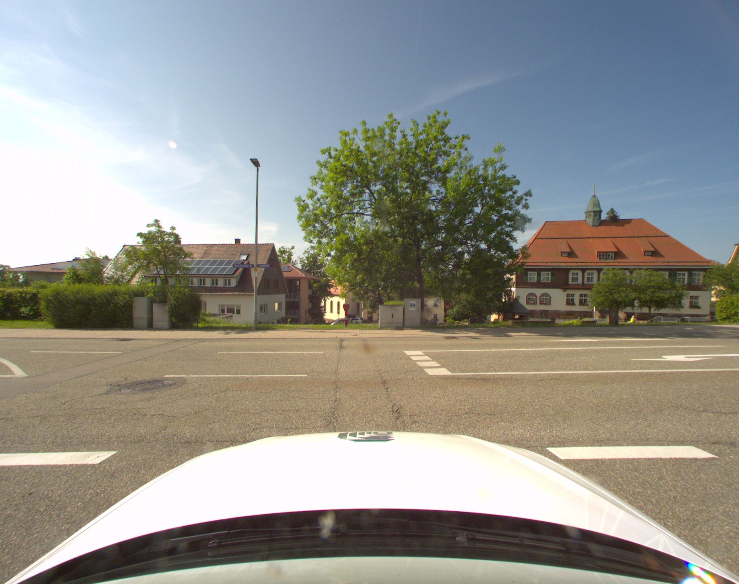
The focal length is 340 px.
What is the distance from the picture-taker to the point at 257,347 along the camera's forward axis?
1092 centimetres

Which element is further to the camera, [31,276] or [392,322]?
[31,276]

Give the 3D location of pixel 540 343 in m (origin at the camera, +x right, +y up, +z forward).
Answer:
(5.78, -1.74, 11.60)

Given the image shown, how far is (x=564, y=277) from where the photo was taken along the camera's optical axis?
5632 cm

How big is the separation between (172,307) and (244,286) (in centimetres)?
2391

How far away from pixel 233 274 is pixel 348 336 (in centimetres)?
3024

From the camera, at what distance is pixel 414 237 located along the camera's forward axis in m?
16.7

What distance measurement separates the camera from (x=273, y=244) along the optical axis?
1710 inches

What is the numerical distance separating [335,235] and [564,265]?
50.1 m

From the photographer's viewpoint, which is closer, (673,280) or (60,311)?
(60,311)

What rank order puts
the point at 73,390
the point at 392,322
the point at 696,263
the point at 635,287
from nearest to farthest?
the point at 73,390
the point at 392,322
the point at 635,287
the point at 696,263

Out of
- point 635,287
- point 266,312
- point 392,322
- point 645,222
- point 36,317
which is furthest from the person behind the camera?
point 645,222

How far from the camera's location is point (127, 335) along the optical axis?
560 inches

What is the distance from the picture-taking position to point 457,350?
1008cm

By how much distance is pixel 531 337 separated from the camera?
13.3 meters

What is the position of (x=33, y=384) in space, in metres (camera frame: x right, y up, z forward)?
(-6.29, -1.71, 6.07)

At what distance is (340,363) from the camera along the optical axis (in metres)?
8.13

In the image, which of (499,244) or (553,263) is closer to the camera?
(499,244)

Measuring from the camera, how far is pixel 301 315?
63.0 metres

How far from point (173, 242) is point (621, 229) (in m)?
67.9

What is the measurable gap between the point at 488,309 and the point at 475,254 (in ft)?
109

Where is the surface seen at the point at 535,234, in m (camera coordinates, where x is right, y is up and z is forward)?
(31.15, 10.52, 64.77)

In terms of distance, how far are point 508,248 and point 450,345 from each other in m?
9.18
